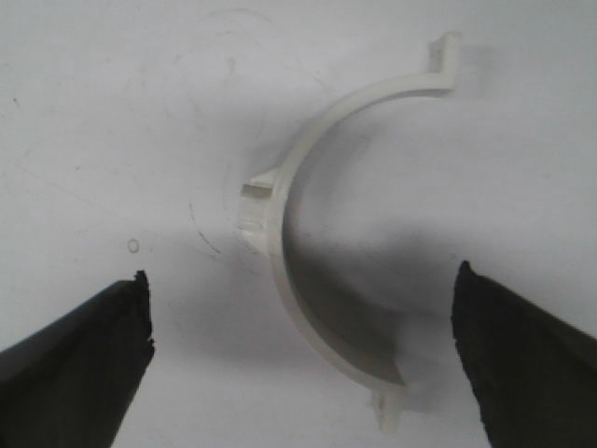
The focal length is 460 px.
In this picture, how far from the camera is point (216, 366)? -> 7.6 in
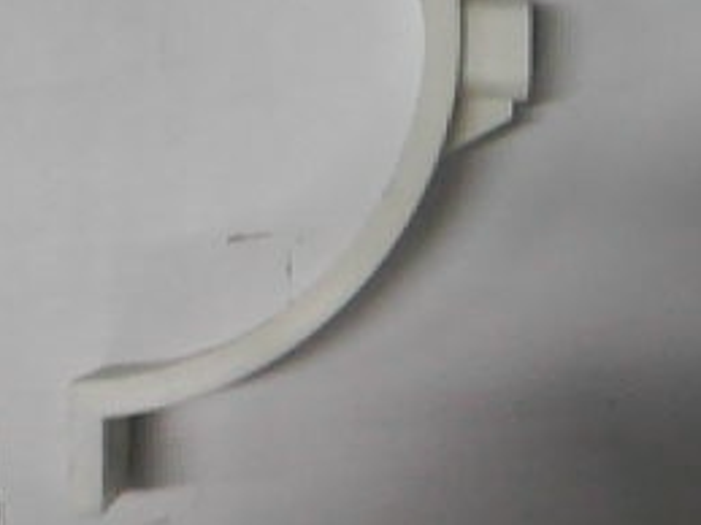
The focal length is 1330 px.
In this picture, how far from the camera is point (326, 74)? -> 9.4 in
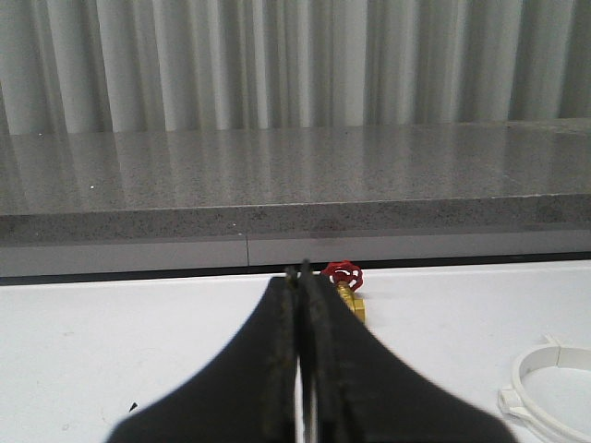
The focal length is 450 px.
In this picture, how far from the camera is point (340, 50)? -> 43.1 in
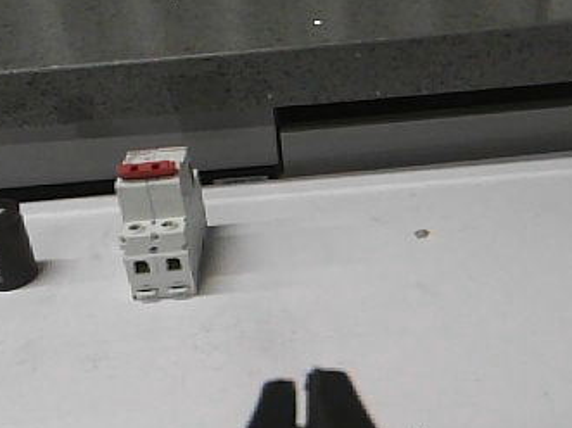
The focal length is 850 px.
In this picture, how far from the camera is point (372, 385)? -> 15.3 in
